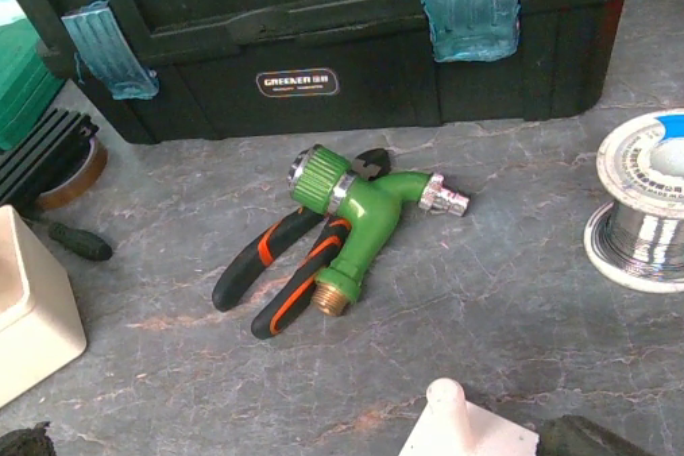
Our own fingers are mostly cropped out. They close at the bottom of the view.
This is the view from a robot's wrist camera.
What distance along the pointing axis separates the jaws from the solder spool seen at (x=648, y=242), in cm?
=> Ignoring sideways offset, the solder spool seen at (x=648, y=242) is ahead of the fingertips along the gripper's pointing direction by 16.0cm.
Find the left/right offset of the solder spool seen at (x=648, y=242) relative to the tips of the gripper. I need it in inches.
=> To be in line with the solder spool seen at (x=648, y=242), the fingertips should slide 6.8in to the right.
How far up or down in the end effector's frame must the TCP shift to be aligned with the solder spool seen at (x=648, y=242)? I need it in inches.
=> In the tool frame, the vertical correction needed to align with the solder spool seen at (x=648, y=242) is 1.1in down.
